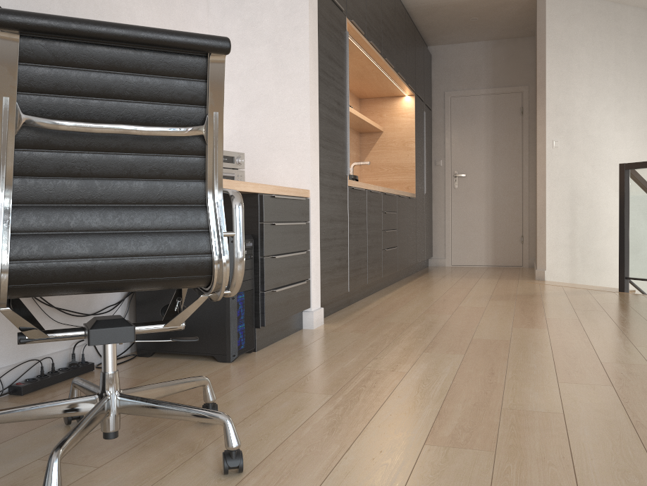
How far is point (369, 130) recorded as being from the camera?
6482 millimetres

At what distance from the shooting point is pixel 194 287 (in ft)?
5.03

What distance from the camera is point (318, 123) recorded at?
347 cm

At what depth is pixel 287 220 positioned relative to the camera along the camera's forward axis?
9.97 feet

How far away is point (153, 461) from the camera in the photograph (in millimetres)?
1538

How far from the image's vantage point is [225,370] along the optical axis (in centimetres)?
246

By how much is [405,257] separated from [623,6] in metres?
3.33

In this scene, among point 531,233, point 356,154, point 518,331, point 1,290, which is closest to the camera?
point 1,290

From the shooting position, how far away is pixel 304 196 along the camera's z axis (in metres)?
3.27

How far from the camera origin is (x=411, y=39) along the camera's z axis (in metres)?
6.32

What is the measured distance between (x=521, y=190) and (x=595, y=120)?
1.46 metres

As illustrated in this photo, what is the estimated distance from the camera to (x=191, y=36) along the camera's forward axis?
1319 millimetres

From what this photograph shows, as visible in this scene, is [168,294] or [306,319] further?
[306,319]

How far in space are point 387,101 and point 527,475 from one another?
5539 millimetres

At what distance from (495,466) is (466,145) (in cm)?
643

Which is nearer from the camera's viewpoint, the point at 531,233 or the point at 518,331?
the point at 518,331

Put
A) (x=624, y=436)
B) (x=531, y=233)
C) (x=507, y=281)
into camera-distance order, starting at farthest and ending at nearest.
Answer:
1. (x=531, y=233)
2. (x=507, y=281)
3. (x=624, y=436)

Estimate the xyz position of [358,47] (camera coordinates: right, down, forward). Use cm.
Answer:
(26, -146, 466)

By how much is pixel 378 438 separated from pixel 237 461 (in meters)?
0.43

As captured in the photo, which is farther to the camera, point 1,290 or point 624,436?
point 624,436

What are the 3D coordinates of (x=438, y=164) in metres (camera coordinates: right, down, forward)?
(1.40, -0.96, 7.65)

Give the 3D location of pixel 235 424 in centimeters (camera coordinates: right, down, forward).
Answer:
(-25, 52, 181)

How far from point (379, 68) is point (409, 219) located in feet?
5.10
